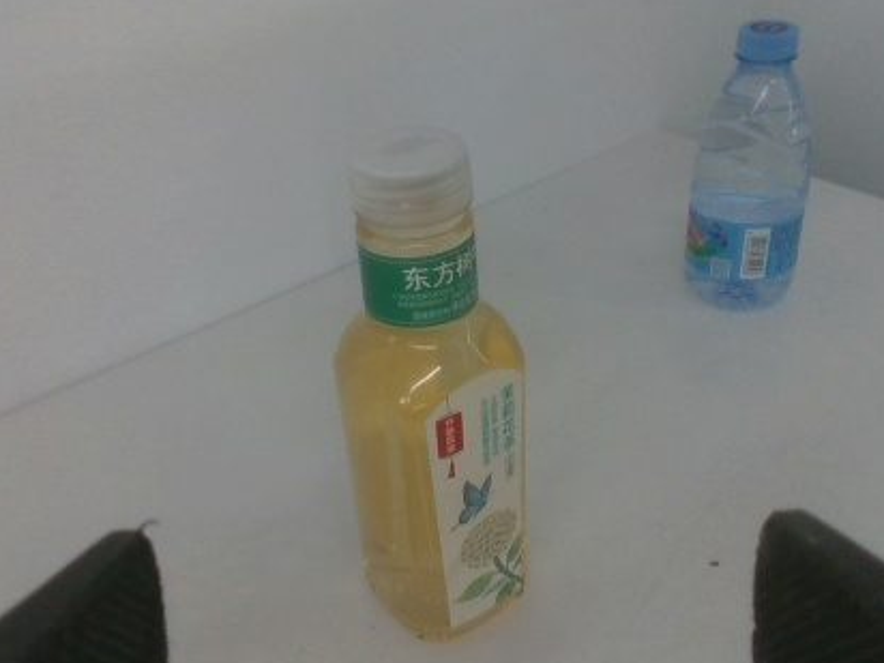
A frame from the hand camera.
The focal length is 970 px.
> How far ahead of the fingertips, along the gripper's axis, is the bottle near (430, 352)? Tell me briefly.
213 millimeters or so.
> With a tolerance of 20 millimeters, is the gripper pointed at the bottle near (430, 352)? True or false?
false
